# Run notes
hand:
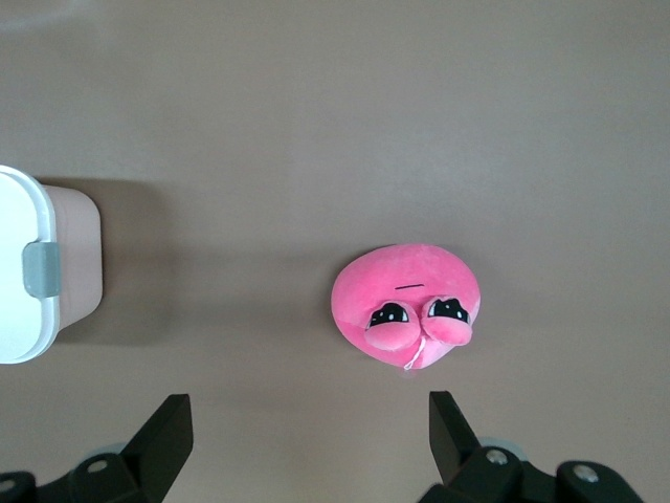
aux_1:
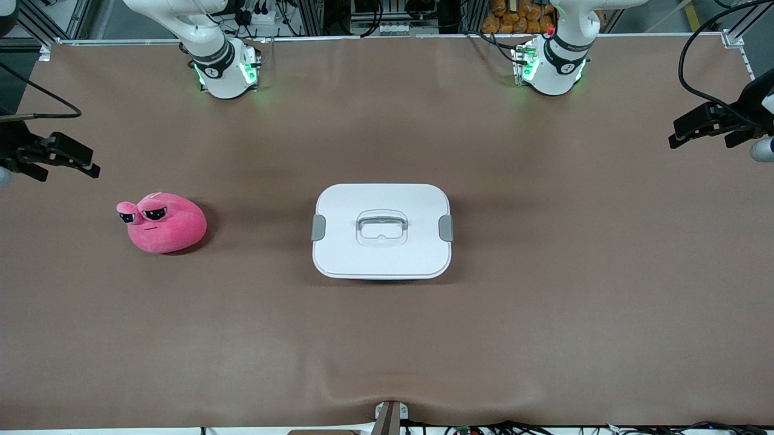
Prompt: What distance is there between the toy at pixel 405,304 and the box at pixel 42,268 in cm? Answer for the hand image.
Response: 42.3 centimetres

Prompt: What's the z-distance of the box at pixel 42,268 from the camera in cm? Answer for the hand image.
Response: 47.0 centimetres

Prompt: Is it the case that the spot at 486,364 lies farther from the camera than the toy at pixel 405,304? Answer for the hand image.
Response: yes

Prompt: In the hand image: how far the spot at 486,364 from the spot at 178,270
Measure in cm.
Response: 49.1 centimetres

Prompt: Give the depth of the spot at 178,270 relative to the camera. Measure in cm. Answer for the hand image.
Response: 62.2 centimetres

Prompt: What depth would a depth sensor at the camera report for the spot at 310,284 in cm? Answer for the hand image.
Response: 61.2 centimetres

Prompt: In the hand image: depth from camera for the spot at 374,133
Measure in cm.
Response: 58.0 centimetres

